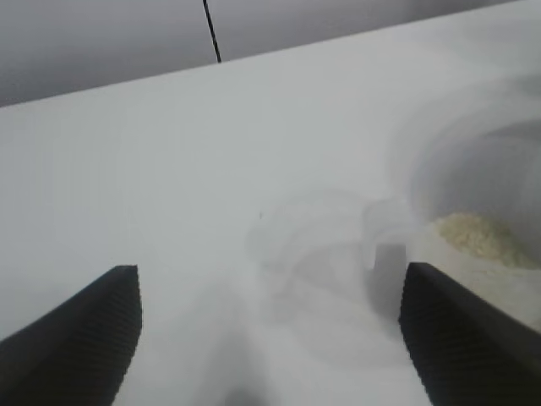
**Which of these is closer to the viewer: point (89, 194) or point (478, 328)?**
Point (478, 328)

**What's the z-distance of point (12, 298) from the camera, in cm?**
27.8 cm

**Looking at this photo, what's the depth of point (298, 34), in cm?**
51.0 cm

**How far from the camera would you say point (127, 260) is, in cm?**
27.8 cm

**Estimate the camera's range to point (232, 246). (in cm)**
26.8 cm

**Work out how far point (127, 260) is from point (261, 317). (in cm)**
10.0 cm

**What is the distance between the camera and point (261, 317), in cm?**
23.6 cm

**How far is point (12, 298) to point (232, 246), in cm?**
14.4 cm

